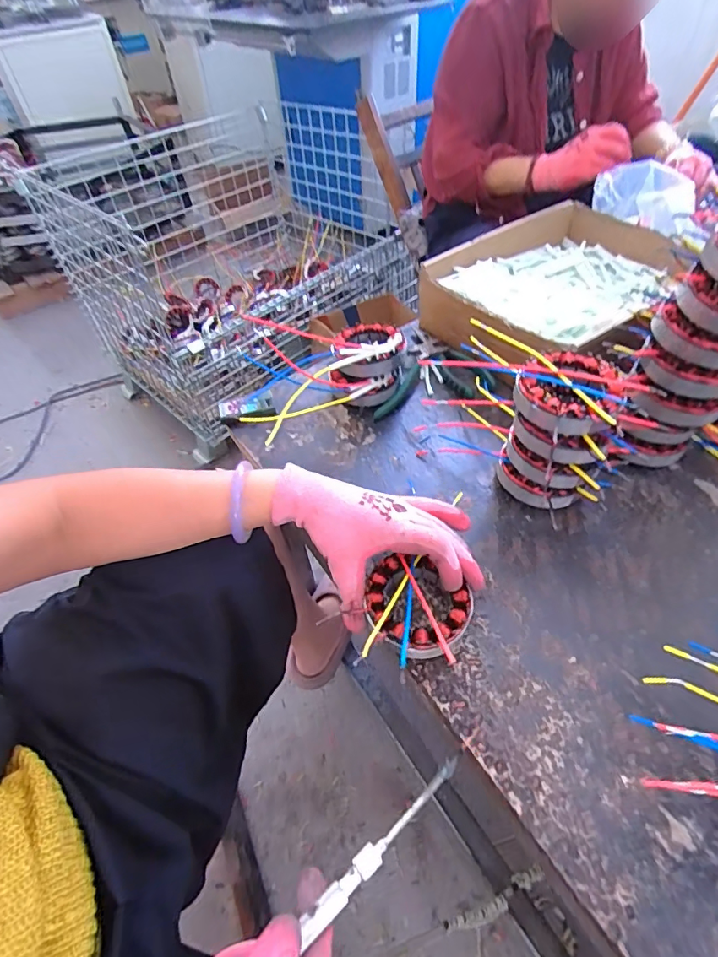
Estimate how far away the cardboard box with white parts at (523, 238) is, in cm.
65.0
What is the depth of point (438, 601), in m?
0.370
